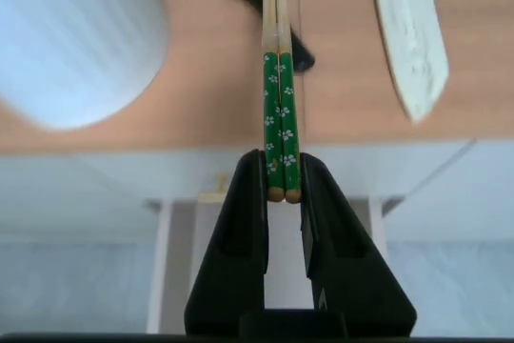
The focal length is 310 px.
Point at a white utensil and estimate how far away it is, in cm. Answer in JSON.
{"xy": [411, 53], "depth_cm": 28.1}
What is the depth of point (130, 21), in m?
0.23
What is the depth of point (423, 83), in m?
0.28
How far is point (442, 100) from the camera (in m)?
0.28
